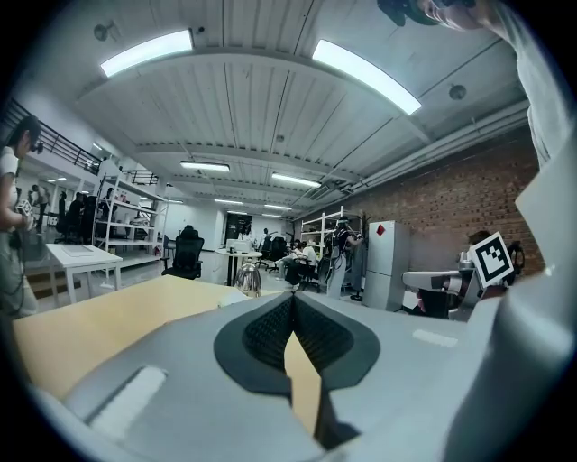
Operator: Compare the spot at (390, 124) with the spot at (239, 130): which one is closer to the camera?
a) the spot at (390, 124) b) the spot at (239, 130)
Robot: a
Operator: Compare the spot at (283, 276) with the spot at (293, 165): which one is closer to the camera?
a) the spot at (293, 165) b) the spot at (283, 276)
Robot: a
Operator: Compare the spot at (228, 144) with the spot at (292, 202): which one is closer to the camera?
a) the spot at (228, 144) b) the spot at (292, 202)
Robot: a
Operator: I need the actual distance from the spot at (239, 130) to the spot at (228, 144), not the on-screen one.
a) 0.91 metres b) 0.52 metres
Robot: b
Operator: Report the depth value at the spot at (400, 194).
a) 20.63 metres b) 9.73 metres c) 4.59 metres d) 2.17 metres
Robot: d
